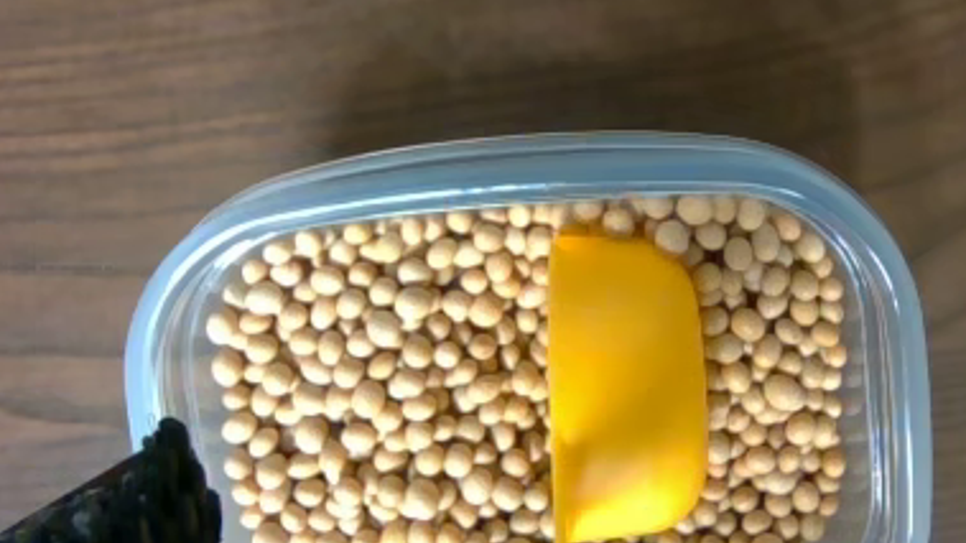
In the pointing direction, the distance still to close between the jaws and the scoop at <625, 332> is 2.7 in.
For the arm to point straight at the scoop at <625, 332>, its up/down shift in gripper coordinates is 0.9 in down.
